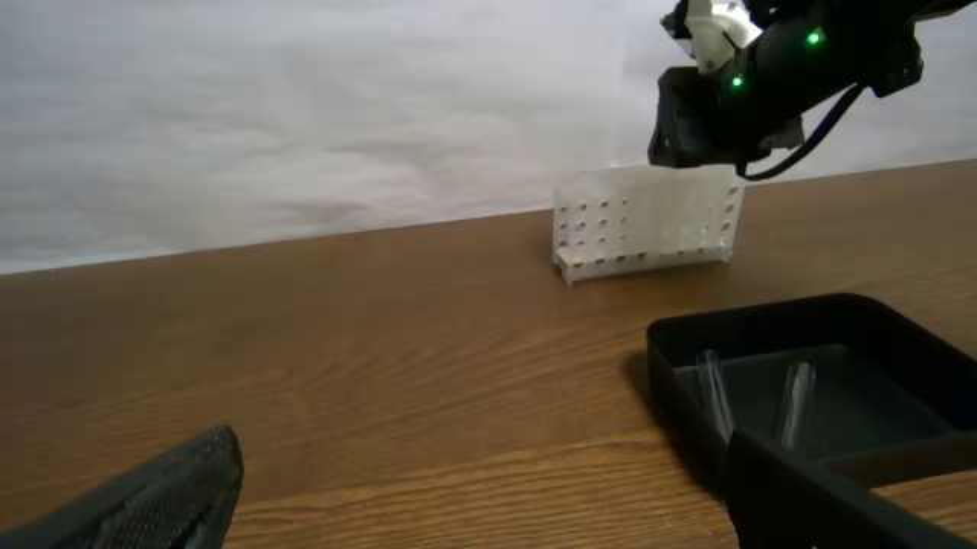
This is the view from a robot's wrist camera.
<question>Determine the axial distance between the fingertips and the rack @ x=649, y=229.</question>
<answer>38.5 cm in the pointing direction.</answer>
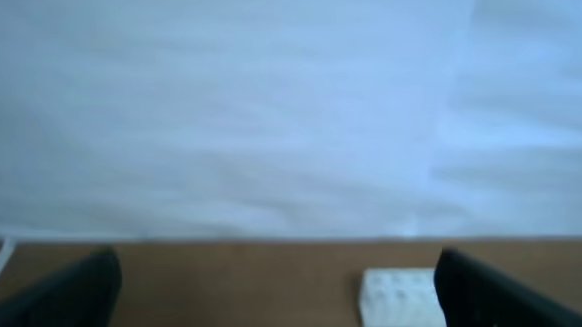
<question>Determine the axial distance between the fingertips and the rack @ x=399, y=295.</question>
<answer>25.0 cm in the pointing direction.</answer>
